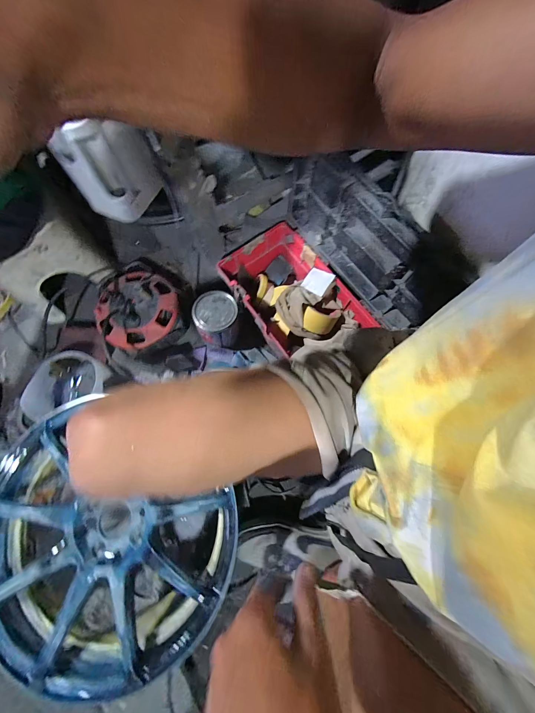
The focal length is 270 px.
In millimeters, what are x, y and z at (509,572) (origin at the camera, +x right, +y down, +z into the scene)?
(144, 129, 163)

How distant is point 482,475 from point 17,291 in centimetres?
85.5

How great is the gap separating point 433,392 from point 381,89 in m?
0.235

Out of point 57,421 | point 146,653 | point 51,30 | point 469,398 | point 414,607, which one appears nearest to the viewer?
point 51,30

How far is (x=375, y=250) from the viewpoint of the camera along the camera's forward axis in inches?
20.38

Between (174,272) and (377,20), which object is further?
(174,272)

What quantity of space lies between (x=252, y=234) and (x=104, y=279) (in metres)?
0.396

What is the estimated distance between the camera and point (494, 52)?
0.145 metres

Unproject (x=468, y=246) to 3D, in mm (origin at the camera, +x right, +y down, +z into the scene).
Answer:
(291, -158, 397)

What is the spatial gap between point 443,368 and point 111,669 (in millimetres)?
616

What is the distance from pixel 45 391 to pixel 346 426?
0.678 meters

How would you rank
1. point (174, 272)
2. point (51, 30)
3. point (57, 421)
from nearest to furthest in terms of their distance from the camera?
point (51, 30) → point (57, 421) → point (174, 272)

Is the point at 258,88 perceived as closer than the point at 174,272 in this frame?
Yes

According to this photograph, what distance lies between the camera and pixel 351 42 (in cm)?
17.9

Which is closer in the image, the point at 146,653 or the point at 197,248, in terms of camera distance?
the point at 146,653

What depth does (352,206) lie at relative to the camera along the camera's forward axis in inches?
19.06

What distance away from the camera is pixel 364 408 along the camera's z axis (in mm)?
285

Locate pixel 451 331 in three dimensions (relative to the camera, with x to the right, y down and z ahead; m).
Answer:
(0.145, -0.020, 0.217)

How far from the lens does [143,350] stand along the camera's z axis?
65.8cm

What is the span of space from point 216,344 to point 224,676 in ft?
1.877

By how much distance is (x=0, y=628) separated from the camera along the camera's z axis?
0.410 m

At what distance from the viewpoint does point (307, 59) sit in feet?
0.550

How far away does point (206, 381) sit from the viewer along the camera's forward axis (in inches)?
11.03
